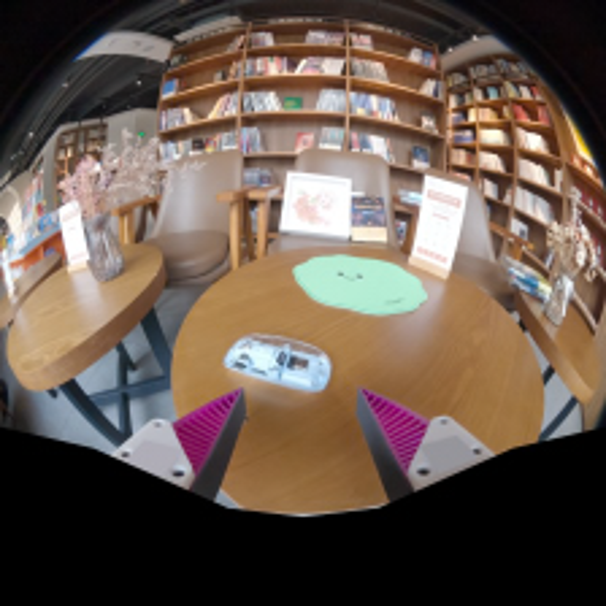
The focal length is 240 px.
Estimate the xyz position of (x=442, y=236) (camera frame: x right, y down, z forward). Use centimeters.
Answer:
(31.2, -14.7, 45.1)

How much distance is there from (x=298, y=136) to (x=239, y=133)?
1.743 feet

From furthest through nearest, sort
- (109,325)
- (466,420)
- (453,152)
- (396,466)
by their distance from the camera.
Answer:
(453,152) > (109,325) > (466,420) > (396,466)

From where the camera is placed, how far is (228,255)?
88.9 centimetres

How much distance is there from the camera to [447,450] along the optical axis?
0.068 metres

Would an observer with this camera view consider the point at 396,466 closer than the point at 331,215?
Yes

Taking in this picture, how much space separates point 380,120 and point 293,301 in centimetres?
189.2

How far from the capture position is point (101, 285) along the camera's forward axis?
38.4 centimetres

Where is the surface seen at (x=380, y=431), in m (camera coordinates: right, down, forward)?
(0.037, 0.063, 0.098)

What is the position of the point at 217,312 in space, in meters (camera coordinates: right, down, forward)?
(-0.126, 0.015, 0.334)

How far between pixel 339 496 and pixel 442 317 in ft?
1.044

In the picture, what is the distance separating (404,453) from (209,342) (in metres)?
0.260

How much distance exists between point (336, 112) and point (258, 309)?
186.0cm

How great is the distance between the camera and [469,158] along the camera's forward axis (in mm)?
2243

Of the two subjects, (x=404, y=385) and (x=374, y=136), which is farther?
(x=374, y=136)

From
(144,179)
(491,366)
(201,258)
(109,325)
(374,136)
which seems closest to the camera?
(491,366)

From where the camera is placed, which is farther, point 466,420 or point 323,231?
point 323,231

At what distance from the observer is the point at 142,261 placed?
48.8 cm

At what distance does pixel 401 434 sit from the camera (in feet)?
0.301

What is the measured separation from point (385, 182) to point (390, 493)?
1177 mm

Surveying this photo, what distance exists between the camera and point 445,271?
47.2cm

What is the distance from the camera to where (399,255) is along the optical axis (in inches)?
22.22

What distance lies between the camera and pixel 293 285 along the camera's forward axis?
40.9cm
